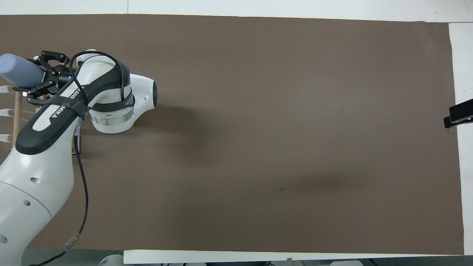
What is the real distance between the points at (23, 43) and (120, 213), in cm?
69.0
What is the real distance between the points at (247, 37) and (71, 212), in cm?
82.8
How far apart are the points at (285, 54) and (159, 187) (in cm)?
62.4
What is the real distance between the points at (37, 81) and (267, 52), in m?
0.68
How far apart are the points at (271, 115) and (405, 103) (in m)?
0.46
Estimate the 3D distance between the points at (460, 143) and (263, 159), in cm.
66.7
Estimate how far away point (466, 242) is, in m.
0.82
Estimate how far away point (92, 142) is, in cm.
84.3
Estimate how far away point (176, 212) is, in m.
0.83
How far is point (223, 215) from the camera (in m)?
0.83
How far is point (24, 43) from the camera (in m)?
0.88
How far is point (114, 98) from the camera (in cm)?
52.5
